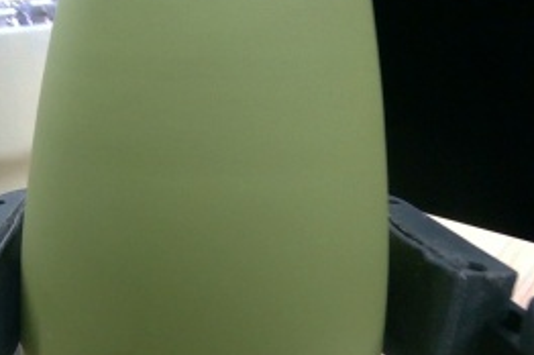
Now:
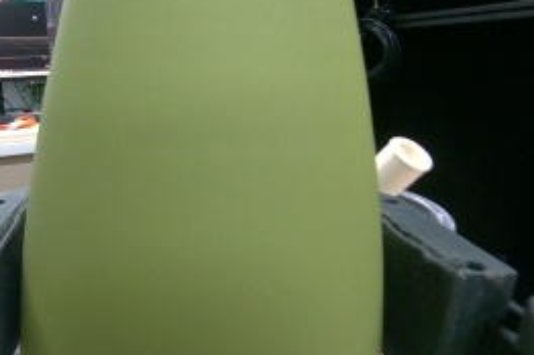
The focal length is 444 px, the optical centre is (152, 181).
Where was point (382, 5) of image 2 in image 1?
out of view
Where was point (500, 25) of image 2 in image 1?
out of view
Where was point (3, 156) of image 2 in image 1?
out of view
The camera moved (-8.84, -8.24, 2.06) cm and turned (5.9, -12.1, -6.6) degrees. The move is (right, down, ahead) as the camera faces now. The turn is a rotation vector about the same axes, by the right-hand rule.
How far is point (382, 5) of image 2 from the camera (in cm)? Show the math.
Match in image 1: out of view, so can't triangulate
Depth by eye ≈ 118.8 cm
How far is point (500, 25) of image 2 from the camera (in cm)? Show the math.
Match in image 1: out of view, so can't triangulate
Depth by eye ≈ 102.3 cm
